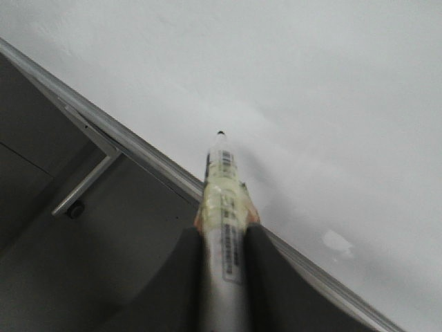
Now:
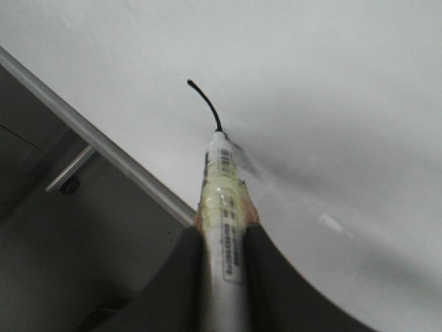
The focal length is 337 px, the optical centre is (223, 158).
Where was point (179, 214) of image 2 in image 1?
[201, 196]
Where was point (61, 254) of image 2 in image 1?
[66, 277]
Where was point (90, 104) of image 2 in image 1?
[122, 107]
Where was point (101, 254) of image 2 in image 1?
[107, 275]
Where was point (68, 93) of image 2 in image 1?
[102, 99]
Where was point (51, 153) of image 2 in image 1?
[58, 177]
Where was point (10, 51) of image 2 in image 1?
[47, 68]
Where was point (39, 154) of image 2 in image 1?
[46, 178]
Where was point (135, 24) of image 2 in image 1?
[167, 35]
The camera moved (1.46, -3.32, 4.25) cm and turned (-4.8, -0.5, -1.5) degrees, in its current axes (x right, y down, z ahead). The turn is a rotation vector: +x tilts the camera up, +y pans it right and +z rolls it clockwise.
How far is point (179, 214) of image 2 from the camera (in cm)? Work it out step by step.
Match in image 1: (201, 196)
Lens distortion: small
With the camera's turn undone = (201, 196) rotated by (4.8, 0.5, 1.5) degrees = (203, 167)
Disparity in y = 167 - 214 = -47 px
Pixels from centre = 167 - 158 = 9 px
Depth = (focal length × move down - pixels from centre × move ahead) / disparity = (337 × (-3.32) - 9 × 4.25) / (-47) = (-1118.84 - 38.25) / (-47) = -1157.09 / (-47) = 24.6 cm
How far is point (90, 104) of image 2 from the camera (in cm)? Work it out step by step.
Match in image 1: (122, 107)
Lens distortion: small
With the camera's turn undone = (122, 107) rotated by (4.8, 0.5, 1.5) degrees = (125, 75)
Disparity in x = 125 - 90 = 35 px
Pixels from centre = 125 - 223 = -98 px
Depth = (focal length × move right - pixels from centre × move ahead) / disparity = (337 × 1.46 - (-98) × 4.25) / 35 = (492.02 - (-416.5)) / 35 = 908.52 / 35 = 26.0 cm
